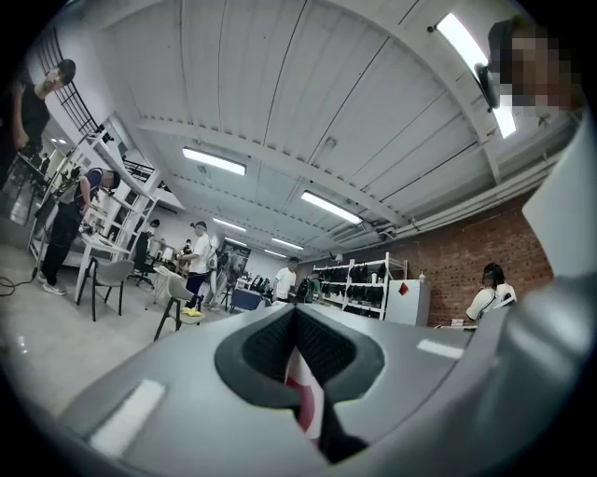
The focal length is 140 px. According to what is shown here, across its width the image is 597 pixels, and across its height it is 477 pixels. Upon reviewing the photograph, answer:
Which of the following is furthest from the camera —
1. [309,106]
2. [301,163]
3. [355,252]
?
[355,252]

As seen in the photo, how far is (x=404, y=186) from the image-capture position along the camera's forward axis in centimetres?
189.2

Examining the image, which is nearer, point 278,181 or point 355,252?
point 278,181

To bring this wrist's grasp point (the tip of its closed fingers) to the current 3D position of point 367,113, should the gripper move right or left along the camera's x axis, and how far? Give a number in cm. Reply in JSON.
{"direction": "right", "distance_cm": 81.2}

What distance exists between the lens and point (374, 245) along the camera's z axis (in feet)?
10.990

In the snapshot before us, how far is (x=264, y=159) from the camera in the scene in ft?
6.360

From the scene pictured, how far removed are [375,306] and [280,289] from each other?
6.044 ft

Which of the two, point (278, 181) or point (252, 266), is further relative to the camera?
point (252, 266)

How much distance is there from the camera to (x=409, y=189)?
1.891 meters

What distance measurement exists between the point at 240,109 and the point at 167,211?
487.6 centimetres

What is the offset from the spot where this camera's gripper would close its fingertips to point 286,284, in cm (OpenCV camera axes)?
(-14.4, 97.0, 266.1)

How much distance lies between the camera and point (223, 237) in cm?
488.3

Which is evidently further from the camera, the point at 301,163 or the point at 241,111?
the point at 301,163

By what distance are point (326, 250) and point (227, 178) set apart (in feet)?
13.100

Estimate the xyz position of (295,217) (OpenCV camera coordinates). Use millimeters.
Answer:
(49, -497, 3992)

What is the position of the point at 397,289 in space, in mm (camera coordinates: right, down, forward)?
(1630, 855, 1817)

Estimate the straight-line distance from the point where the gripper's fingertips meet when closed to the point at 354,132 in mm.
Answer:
1999

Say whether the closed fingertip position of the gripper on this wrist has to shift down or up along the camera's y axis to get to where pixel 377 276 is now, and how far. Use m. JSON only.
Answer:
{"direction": "down", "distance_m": 0.722}

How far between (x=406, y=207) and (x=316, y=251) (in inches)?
134.91

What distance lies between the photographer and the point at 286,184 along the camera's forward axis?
274.5 cm

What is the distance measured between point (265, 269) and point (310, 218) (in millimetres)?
2657

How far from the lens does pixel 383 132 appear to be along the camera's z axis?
1.283 metres

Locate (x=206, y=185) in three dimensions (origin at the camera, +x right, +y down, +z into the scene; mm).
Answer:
(-2416, -1367, 3434)

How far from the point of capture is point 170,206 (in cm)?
420.4

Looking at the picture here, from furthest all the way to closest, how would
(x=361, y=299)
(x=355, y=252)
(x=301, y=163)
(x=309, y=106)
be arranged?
1. (x=355, y=252)
2. (x=361, y=299)
3. (x=301, y=163)
4. (x=309, y=106)

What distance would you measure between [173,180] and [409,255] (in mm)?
6202

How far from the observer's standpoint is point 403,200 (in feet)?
7.127
